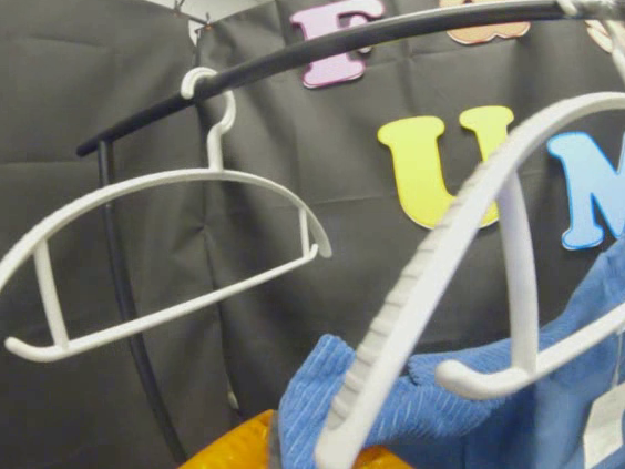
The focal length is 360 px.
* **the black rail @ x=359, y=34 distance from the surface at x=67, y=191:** 72 cm
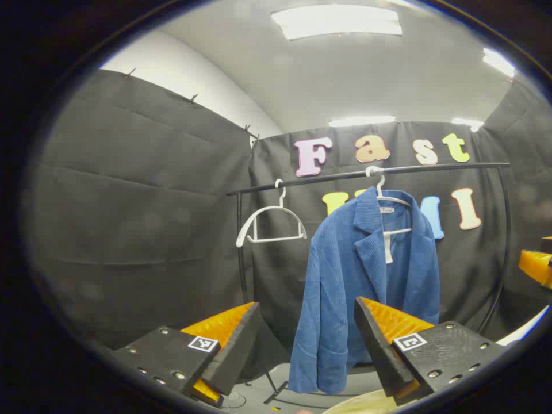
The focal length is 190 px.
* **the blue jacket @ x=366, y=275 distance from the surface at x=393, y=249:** 15 cm
